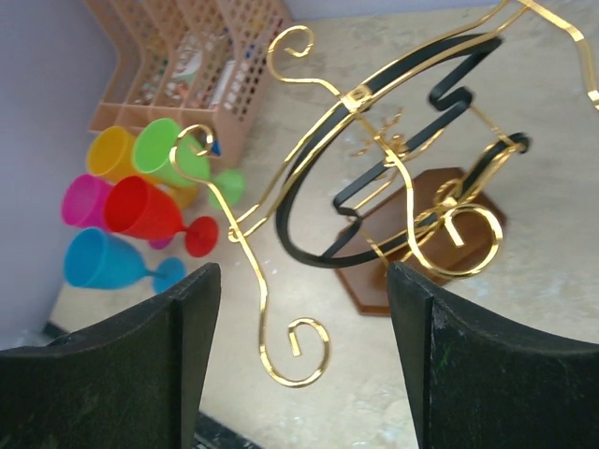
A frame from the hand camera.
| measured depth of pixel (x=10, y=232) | 0.699 m |
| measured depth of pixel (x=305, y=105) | 0.629 m |
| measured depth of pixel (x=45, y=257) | 0.761 m |
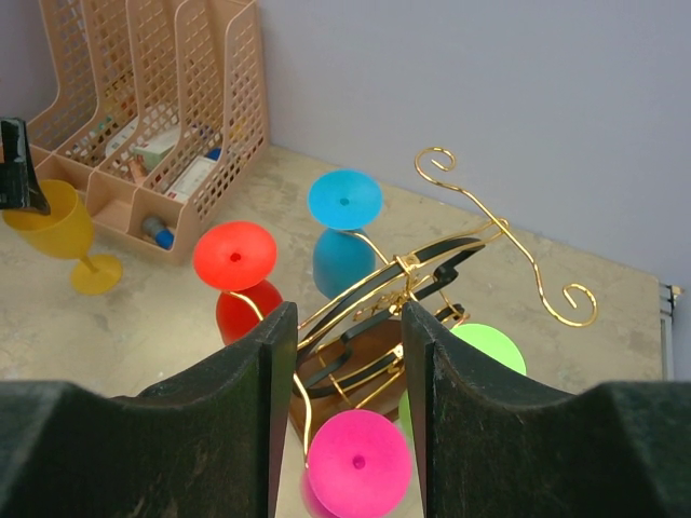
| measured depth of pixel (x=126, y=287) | 0.646 m |
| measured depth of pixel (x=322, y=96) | 0.714 m |
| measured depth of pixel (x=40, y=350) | 0.585 m |
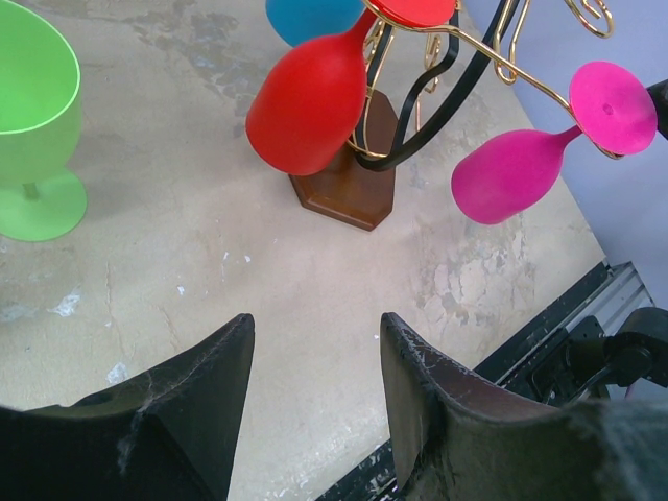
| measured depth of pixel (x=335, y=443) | 0.394 m |
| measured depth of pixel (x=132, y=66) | 0.415 m |
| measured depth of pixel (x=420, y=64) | 0.650 m |
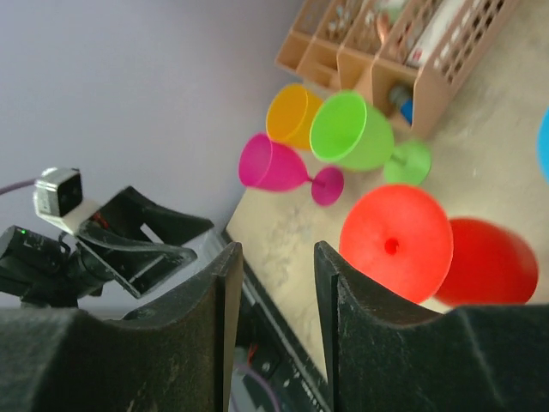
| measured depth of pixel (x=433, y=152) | 0.470 m |
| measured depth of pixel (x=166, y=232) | 0.432 m |
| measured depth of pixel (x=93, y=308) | 0.821 m |
